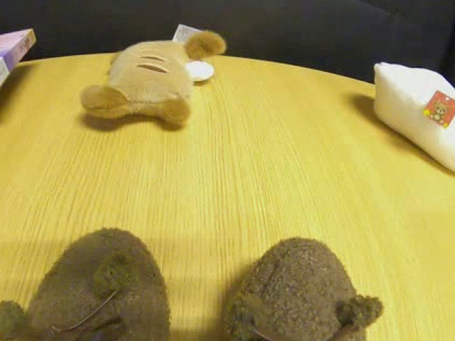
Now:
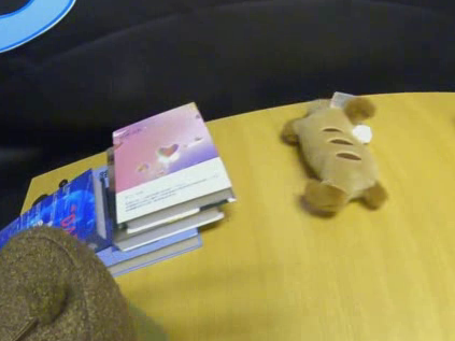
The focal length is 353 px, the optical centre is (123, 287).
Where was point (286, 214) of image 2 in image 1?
[61, 124]
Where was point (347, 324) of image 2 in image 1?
[63, 237]
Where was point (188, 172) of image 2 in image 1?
out of view
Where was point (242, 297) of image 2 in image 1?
out of view
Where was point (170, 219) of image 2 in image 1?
out of view
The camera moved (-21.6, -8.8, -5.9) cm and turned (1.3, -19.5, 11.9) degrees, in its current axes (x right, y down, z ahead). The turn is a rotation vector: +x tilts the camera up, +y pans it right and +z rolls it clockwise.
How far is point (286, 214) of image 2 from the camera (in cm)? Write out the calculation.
Match in image 1: (61, 124)
Lens distortion: too large to triangulate
Depth ≈ 45.0 cm
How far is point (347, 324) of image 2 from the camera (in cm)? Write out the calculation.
Match in image 1: (63, 237)
Lens distortion: too large to triangulate
Depth ≈ 34.4 cm
